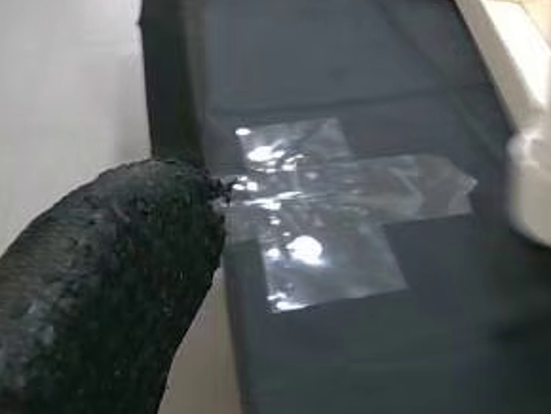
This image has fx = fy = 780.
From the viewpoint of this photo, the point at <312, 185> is 38.8 centimetres away.
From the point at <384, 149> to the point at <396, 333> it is 14.0 centimetres.
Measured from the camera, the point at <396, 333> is 29.7 centimetres away.
